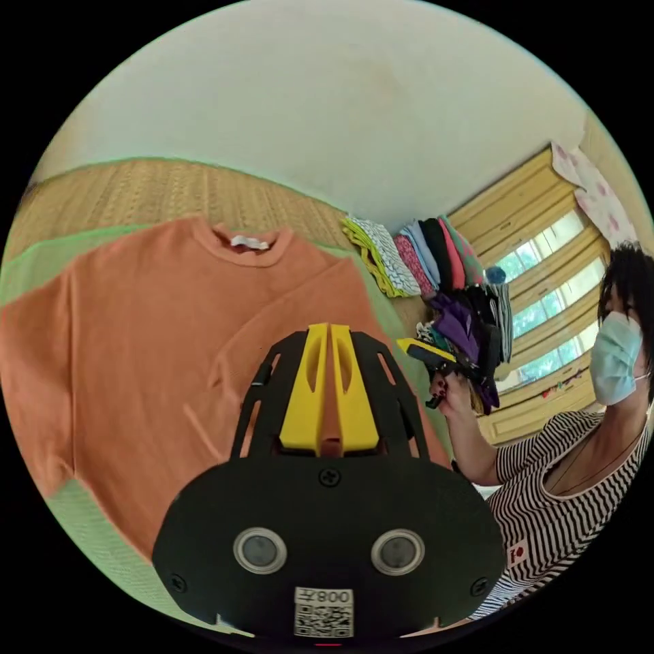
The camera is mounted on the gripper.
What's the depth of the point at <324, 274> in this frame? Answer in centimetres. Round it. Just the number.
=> 44
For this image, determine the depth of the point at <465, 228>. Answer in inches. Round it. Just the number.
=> 45
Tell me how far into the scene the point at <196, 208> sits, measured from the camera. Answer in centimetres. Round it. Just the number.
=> 29
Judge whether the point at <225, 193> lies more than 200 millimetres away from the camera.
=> Yes
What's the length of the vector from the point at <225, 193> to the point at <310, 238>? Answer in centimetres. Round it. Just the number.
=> 27
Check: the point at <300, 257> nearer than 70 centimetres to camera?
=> Yes
